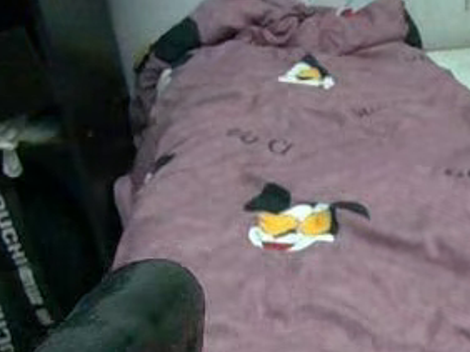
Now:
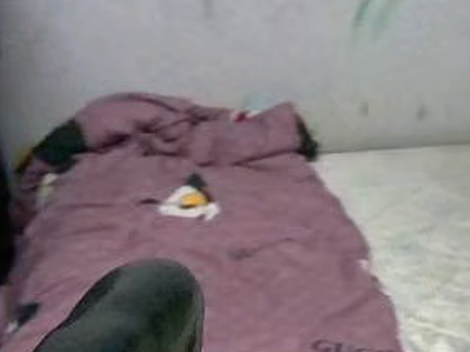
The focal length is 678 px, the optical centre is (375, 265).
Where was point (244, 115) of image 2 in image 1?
[349, 11]
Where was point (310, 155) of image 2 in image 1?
[416, 47]
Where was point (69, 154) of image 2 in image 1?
[184, 50]
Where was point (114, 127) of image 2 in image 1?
[226, 21]
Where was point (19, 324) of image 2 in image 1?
[153, 172]
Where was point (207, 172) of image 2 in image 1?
[319, 55]
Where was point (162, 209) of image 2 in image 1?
[281, 79]
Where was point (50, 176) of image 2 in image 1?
[168, 70]
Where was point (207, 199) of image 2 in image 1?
[322, 73]
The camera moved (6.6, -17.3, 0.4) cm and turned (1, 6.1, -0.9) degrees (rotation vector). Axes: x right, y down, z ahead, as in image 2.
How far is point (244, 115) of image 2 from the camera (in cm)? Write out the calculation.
In image 1: (349, 11)
Lens distortion: small
Corrected for the turn = (349, 11) rotated by (-1, -6.1, 0.9) degrees = (280, 21)
Parallax in y = 21 − 115 = -94 px
Pixels from centre = 21 − 265 = -244 px
Depth = (focal length × move down − pixels from centre × move ahead) / parallax = (678 × (-17.3) − (-244) × 0.4) / (-94) = (-11729.4 − (-97.6)) / (-94) = -11631.8 / (-94) = 123.7 cm
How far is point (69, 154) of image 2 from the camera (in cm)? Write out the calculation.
In image 1: (184, 50)
Lens distortion: small
Corrected for the turn = (184, 50) rotated by (-1, -6.1, 0.9) degrees = (108, 52)
Parallax in y = 52 − 154 = -102 px
Pixels from centre = 52 − 265 = -213 px
Depth = (focal length × move down − pixels from centre × move ahead) / parallax = (678 × (-17.3) − (-213) × 0.4) / (-102) = (-11729.4 − (-85.2)) / (-102) = -11644.2 / (-102) = 114.2 cm
